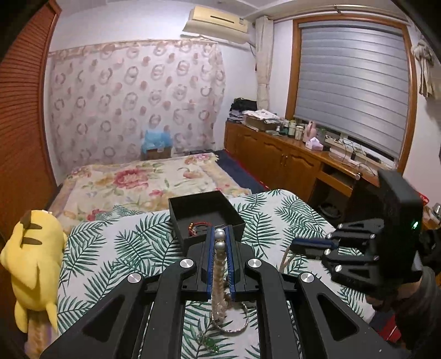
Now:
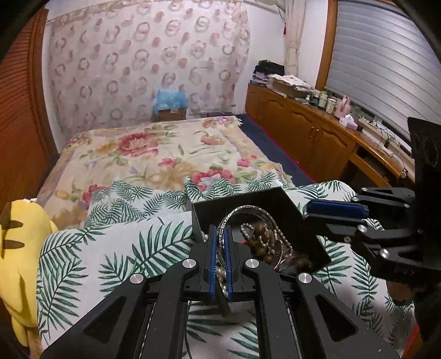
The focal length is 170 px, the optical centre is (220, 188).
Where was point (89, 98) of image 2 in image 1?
[85, 135]
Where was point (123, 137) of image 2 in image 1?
[118, 173]
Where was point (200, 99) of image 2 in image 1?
[183, 138]
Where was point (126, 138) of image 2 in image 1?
[121, 173]
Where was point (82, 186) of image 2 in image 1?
[86, 210]
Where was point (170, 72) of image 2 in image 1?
[156, 114]
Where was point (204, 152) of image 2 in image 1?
[186, 184]
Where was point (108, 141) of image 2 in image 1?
[105, 175]
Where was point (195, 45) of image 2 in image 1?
[177, 88]
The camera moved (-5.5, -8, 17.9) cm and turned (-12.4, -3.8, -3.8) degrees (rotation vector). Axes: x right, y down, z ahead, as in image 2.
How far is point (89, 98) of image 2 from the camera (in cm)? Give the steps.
Same point in image 1: (85, 135)
Lens distortion: too large to triangulate
Depth by eye ≈ 120.0 cm
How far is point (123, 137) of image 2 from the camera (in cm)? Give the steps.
Same point in image 1: (118, 173)
Lens distortion: too large to triangulate
Depth by eye ≈ 94.3 cm
